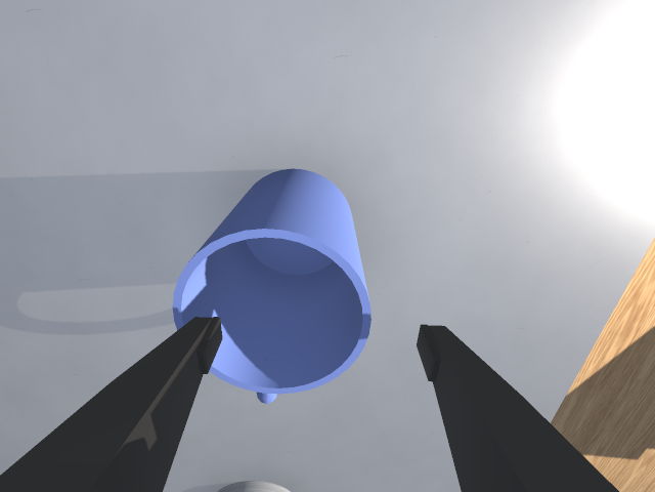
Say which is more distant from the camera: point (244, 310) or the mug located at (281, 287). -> The mug located at (281, 287).
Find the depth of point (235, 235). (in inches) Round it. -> Approximately 4 inches.
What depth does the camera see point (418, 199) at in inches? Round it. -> Approximately 8 inches.
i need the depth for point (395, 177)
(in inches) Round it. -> Approximately 8 inches.
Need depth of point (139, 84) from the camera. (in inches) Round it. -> Approximately 7 inches.
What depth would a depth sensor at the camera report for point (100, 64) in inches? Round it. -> Approximately 7 inches.
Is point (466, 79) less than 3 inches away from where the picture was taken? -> No.
